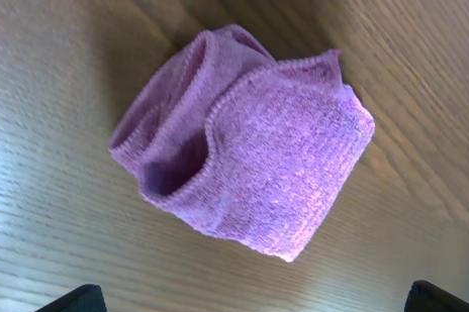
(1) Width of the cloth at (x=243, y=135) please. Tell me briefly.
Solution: In reality, the cloth at (x=243, y=135) is 0.095 metres wide.
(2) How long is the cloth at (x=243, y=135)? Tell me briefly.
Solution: Measured along its longest side, the cloth at (x=243, y=135) is about 0.138 metres.
